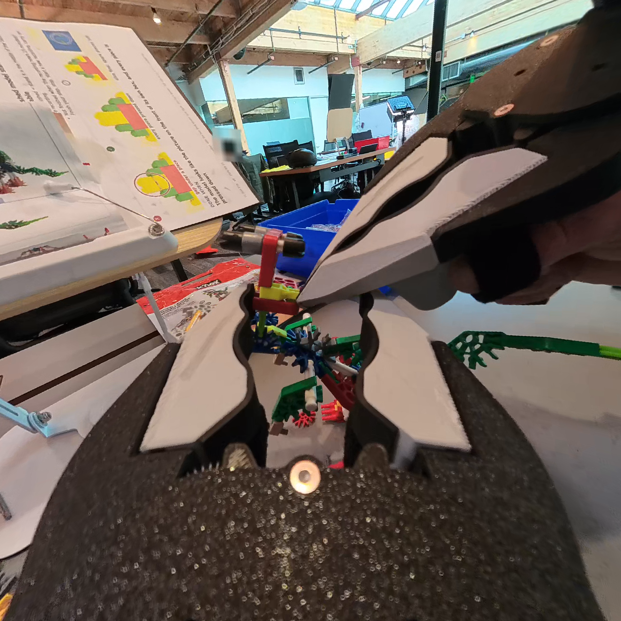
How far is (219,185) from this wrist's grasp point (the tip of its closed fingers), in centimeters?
20.0

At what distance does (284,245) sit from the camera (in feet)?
0.387

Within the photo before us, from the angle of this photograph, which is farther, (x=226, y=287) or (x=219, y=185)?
(x=226, y=287)

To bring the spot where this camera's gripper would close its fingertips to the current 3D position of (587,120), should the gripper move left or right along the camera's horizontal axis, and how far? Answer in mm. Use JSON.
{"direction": "right", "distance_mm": 85}

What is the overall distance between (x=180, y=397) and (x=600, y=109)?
0.485 ft

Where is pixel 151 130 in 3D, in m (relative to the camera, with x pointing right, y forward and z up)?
(-0.167, 0.275, 0.190)

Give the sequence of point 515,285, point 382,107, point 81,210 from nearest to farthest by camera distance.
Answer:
point 515,285 < point 81,210 < point 382,107

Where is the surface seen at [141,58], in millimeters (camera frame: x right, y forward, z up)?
(-198, 307, 297)

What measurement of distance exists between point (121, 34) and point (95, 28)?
0.083ft

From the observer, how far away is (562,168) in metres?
0.076

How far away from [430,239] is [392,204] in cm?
3.7

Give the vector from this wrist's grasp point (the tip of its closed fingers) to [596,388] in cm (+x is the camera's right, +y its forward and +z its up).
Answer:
(25.0, 7.6, -8.4)

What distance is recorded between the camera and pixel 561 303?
332mm

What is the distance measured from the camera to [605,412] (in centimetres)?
21.0

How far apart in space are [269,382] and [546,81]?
291 mm

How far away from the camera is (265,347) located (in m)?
0.139

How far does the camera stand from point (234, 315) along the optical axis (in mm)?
104

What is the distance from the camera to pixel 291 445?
22.7 centimetres

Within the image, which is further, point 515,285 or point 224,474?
point 515,285

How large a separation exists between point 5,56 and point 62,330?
129.2 cm

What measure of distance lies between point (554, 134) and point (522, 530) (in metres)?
0.111

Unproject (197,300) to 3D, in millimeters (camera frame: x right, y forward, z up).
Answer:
(-209, 484, 18)

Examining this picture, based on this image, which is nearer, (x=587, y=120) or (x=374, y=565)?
(x=374, y=565)

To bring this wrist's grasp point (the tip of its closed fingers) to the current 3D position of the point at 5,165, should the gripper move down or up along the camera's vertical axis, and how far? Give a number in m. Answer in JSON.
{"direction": "up", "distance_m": 0.098}

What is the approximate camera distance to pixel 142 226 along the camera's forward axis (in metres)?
0.213

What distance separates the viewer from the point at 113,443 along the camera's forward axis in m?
0.061

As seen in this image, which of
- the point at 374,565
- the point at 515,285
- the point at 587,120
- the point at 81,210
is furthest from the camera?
the point at 81,210
